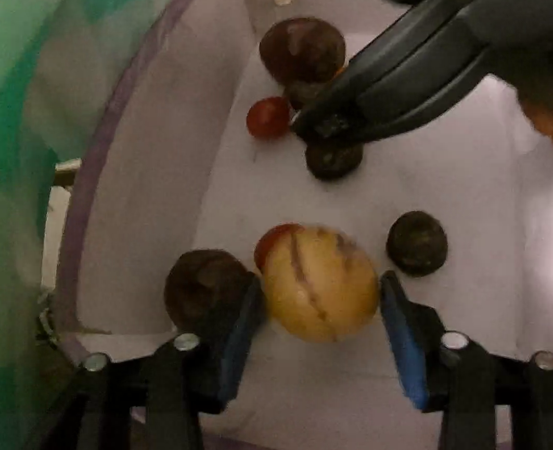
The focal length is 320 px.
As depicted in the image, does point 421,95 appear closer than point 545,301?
Yes

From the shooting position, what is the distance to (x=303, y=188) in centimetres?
23.0

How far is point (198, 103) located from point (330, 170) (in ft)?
0.355

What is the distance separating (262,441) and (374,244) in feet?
0.473

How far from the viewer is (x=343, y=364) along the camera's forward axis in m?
0.186

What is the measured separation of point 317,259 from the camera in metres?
0.098

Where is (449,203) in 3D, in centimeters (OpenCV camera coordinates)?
(12.0, -1.4, 20.0)

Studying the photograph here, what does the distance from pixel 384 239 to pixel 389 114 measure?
0.475 feet

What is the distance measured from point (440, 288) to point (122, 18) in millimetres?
253

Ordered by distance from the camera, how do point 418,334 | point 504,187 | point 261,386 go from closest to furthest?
point 418,334, point 261,386, point 504,187

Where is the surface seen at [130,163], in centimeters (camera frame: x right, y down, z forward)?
(-8.3, -3.3, 16.6)

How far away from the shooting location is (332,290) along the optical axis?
0.095 metres

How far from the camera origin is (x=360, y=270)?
0.102m

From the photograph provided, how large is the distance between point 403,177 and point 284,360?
0.491ft

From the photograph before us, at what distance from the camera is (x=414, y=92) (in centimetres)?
6.3

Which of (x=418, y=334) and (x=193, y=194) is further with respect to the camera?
(x=193, y=194)

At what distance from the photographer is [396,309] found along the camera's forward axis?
94 mm

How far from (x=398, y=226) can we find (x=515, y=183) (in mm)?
108

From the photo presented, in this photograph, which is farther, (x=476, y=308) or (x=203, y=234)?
(x=203, y=234)

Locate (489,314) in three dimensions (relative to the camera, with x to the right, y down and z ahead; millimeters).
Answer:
(137, 62, 171)

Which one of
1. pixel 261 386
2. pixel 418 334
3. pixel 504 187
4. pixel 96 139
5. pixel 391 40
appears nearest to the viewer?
pixel 391 40

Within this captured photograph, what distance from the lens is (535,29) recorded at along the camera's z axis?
0.034 m

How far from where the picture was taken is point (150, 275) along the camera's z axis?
0.188 meters
